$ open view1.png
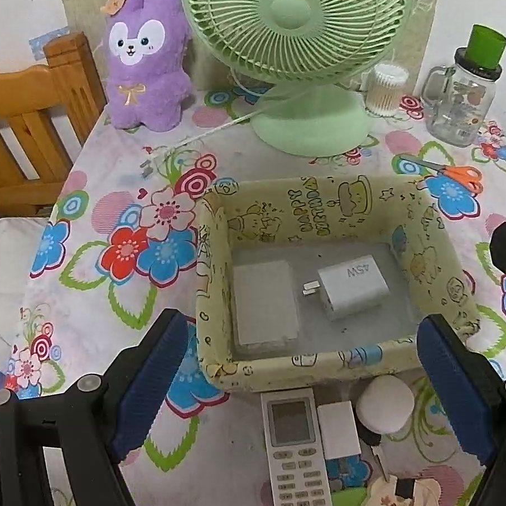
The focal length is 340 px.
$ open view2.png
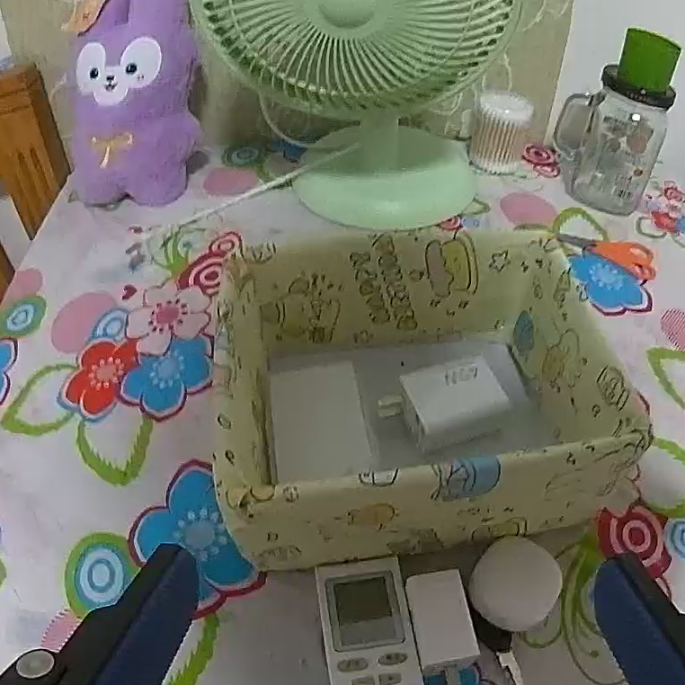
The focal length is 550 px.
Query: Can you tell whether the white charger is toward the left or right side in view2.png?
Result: right
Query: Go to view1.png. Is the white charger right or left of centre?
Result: right
